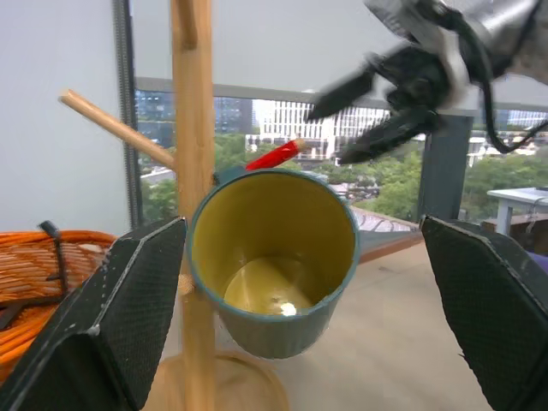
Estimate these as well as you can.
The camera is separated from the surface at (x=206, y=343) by 210 millimeters.
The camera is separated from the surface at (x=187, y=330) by 207 millimeters.
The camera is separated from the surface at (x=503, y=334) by 64 millimeters.
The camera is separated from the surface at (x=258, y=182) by 189 millimeters.
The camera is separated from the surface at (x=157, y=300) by 79 millimeters.
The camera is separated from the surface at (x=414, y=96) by 250 millimeters.
